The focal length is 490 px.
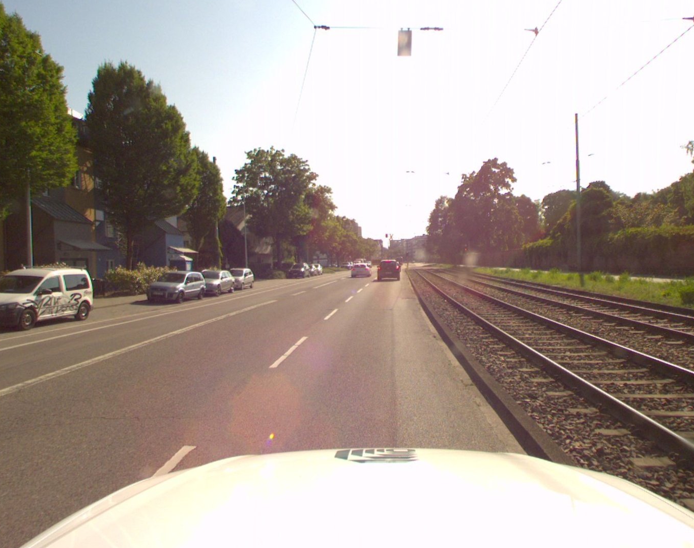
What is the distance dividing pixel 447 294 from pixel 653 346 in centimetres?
1435

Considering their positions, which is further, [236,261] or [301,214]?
[301,214]

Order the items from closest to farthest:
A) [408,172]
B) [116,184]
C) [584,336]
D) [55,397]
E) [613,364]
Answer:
[55,397] → [613,364] → [584,336] → [408,172] → [116,184]

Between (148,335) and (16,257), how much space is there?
17.7 metres

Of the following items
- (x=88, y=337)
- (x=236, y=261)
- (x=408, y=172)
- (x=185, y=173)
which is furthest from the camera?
(x=236, y=261)

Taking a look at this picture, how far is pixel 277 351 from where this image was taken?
865cm

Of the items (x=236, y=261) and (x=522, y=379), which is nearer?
(x=522, y=379)

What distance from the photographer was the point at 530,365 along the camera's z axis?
7.11 meters

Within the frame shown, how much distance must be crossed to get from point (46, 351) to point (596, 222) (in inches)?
1368

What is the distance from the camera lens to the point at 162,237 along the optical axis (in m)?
35.5

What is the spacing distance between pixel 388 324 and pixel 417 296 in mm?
10302

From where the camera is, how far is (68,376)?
7.04 metres

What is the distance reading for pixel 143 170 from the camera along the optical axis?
28.4m

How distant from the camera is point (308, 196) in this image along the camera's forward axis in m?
67.9

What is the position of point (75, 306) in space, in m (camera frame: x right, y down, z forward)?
(-9.19, 1.06, 17.21)

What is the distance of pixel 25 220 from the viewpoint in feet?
80.0

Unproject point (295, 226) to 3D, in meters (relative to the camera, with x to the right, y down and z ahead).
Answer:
(-6.01, -5.55, 58.83)

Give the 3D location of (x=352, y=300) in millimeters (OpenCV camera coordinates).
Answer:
(252, 1061, 20404)

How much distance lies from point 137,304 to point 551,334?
2002 centimetres

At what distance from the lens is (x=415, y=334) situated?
10484 mm

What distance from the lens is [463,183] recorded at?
74951 mm

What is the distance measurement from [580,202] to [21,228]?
115 ft

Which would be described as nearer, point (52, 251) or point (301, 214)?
point (52, 251)
